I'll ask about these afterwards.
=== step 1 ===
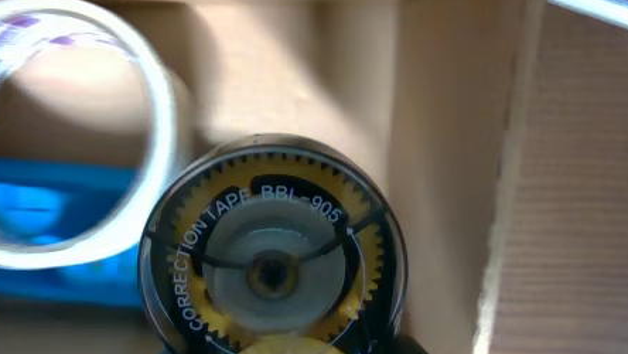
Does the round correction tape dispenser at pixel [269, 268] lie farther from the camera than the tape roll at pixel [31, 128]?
no

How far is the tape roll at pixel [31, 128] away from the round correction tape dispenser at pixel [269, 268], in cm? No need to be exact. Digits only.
15

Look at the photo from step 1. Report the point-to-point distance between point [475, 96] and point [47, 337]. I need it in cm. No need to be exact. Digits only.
18

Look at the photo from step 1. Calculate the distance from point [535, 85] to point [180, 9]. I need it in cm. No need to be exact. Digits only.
14

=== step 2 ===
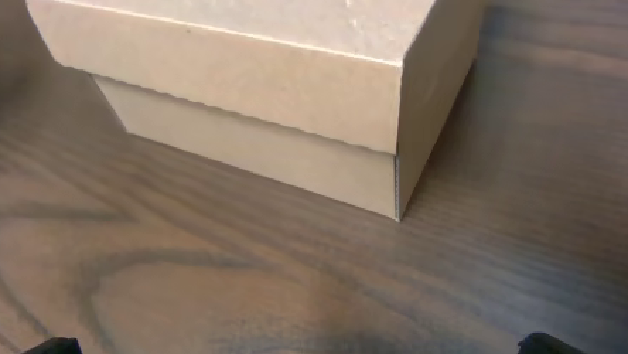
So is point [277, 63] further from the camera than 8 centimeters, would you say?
yes

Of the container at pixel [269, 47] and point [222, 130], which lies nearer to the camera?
container at pixel [269, 47]

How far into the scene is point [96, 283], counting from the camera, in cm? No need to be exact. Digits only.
24

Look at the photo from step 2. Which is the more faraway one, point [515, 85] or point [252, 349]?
point [515, 85]

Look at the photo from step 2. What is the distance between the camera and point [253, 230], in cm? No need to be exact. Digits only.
24

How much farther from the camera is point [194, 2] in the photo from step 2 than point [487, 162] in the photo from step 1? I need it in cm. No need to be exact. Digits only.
8

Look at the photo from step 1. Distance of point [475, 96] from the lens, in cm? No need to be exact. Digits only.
12

